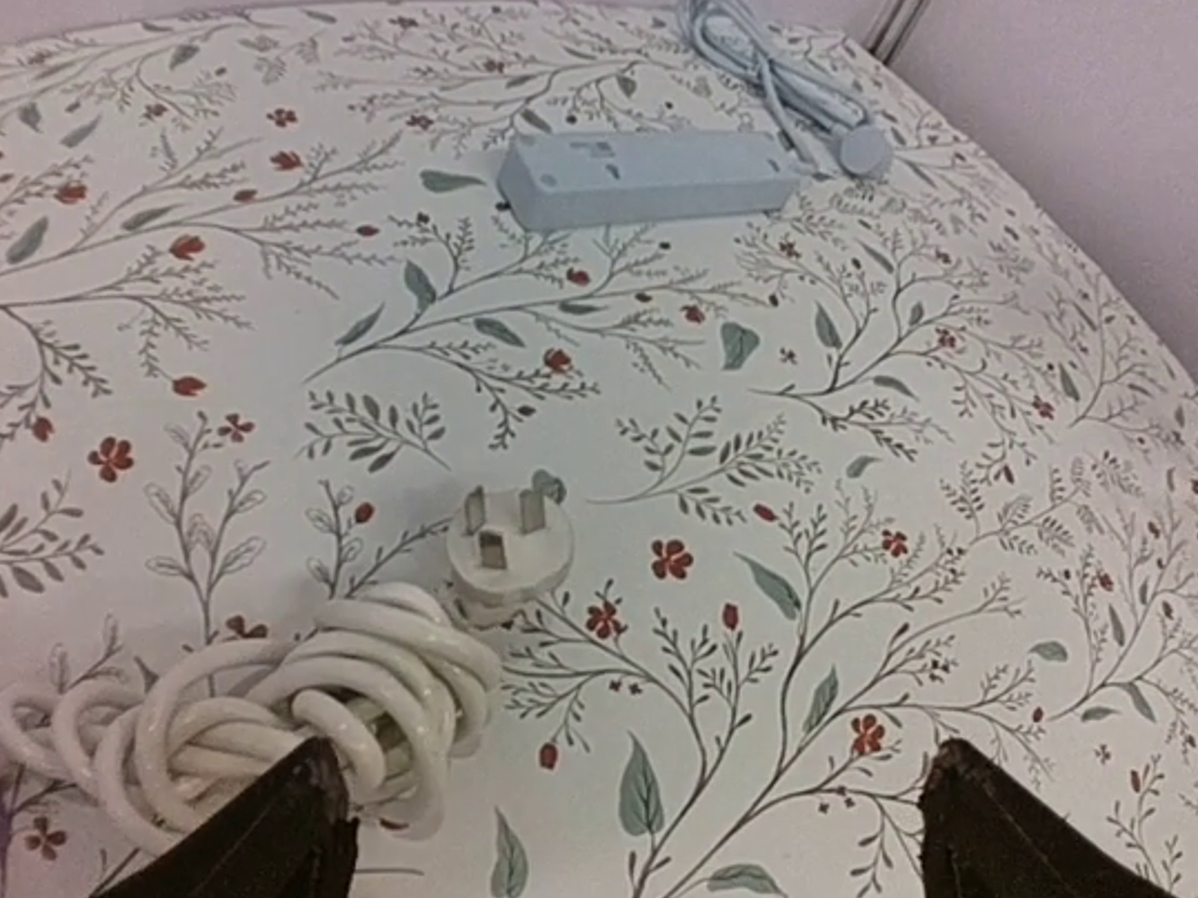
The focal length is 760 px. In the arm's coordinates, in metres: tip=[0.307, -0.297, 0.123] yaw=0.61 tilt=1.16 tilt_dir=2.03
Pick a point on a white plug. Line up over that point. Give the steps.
White plug: pixel (510, 536)
Spot straight below the gripper: (486, 864)
Gap right in the image ~ -0.008 m, after correcting for the viewing angle (in raw pixels, the point is right of the landing spot)
Gap up in the image ~ 0.081 m
Image right, in the arm's axes = (cos(yaw), sin(yaw)) = (cos(0.61), sin(0.61)) = (0.820, 0.573)
Image up, in the arm's axes = (-sin(yaw), cos(yaw)) = (-0.573, 0.820)
Move = gap right * image right + gap up * image up = -0.008 * (0.820, 0.573) + 0.081 * (-0.573, 0.820) = (-0.053, 0.062) m
New position = tip + move = (0.307, -0.297) + (-0.053, 0.062) = (0.254, -0.235) m
Length of the move = sqrt((-0.053)**2 + 0.062**2) = 0.082 m
Lined up to begin with (within 0.02 m)? 0.082 >= 0.02, so no
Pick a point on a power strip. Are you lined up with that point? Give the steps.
Power strip: pixel (567, 178)
Spot straight below the gripper: (486, 864)
Gap right in the image ~ -0.001 m
Gap up in the image ~ 0.279 m
Image right, in the arm's axes = (cos(yaw), sin(yaw)) = (cos(0.61), sin(0.61)) = (0.820, 0.573)
Image up, in the arm's axes = (-sin(yaw), cos(yaw)) = (-0.573, 0.820)
Move = gap right * image right + gap up * image up = -0.001 * (0.820, 0.573) + 0.279 * (-0.573, 0.820) = (-0.161, 0.228) m
New position = tip + move = (0.307, -0.297) + (-0.161, 0.228) = (0.146, -0.069) m
Length of the move = sqrt((-0.161)**2 + 0.228**2) = 0.279 m
Lined up (within 0.02 m)? 0.279 >= 0.02, so no
